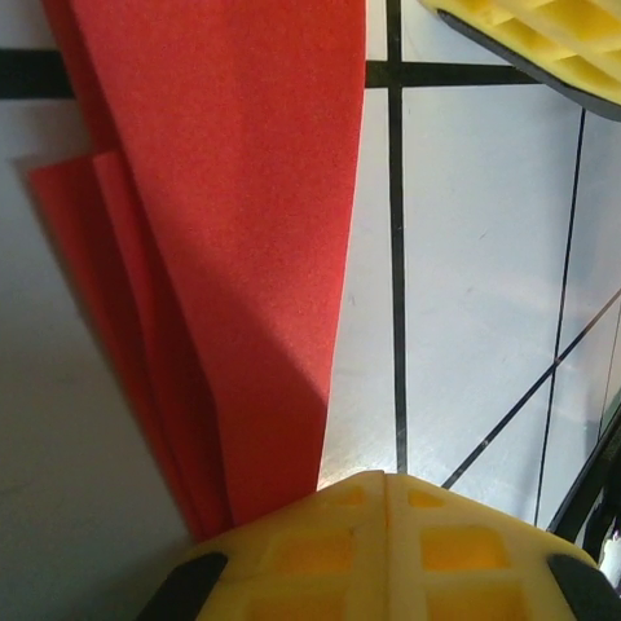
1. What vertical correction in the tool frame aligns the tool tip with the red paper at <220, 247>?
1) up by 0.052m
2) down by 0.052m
1
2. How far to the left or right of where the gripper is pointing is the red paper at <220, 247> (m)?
Left by 0.019m
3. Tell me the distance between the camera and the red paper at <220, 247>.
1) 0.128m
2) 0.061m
2
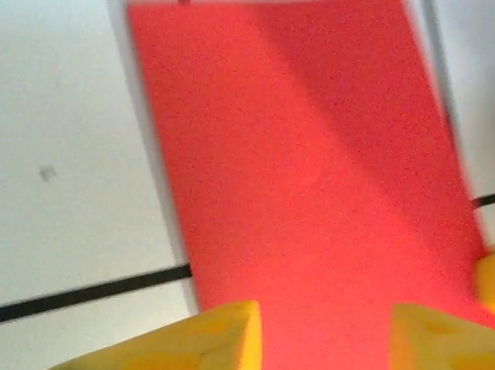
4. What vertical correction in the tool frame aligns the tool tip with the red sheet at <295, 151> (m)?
Up by 0.006m
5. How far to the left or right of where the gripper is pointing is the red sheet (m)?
Left by 0.009m
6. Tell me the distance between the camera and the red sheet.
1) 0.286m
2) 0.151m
2
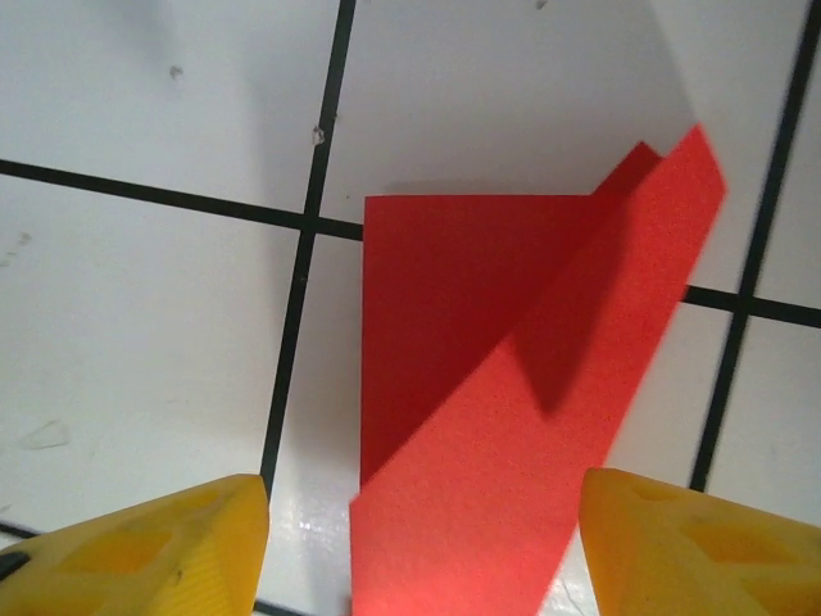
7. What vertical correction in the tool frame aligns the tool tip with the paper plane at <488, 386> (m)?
Up by 0.011m
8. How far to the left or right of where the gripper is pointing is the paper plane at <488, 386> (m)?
Right by 0.014m
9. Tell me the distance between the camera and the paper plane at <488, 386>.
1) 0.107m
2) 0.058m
1
